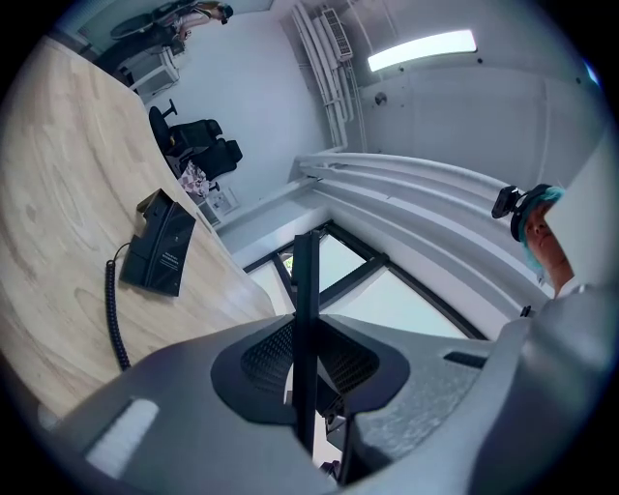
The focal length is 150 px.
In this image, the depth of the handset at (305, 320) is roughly 9.9 cm.
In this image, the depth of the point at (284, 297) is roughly 138.5 cm.
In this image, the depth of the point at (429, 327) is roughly 82.0 cm.
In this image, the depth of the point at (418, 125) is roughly 134.6 cm.
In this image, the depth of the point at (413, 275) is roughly 108.6 cm.
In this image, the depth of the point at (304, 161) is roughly 229.3 cm.
